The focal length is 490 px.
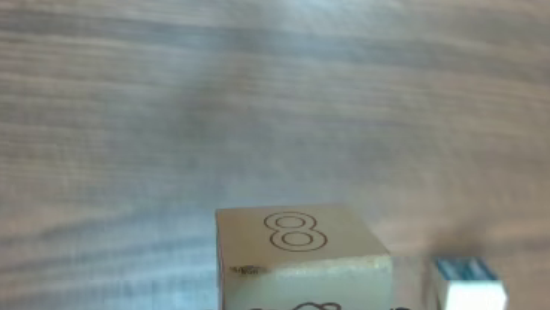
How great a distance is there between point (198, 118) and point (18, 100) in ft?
0.272

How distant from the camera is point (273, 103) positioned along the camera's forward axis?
237mm

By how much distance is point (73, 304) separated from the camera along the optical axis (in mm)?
260

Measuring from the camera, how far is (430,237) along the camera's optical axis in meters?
0.261

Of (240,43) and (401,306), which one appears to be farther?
(401,306)

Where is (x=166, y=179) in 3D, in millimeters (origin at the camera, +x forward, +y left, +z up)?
(244, 54, -12)

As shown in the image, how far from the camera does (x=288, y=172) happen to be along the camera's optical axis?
0.247 metres

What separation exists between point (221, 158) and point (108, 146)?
5.5 centimetres

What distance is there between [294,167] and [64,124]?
0.112 metres

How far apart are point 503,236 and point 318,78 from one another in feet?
0.453

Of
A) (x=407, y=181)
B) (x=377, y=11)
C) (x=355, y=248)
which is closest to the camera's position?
(x=355, y=248)

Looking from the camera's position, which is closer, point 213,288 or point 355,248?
point 355,248

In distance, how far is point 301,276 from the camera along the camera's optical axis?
0.082 meters

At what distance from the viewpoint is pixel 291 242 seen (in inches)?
3.61

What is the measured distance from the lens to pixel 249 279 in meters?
0.082

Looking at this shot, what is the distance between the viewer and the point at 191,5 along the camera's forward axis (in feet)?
0.733

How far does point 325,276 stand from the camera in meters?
0.083

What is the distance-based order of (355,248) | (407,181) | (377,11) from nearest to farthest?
(355,248), (377,11), (407,181)

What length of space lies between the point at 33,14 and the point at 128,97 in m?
0.054

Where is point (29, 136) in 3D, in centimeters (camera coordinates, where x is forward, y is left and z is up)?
(23.5, 11.7, 0.9)

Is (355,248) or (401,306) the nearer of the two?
(355,248)

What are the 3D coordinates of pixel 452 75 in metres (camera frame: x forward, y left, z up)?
(0.238, -0.089, 0.040)

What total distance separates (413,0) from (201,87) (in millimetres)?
108
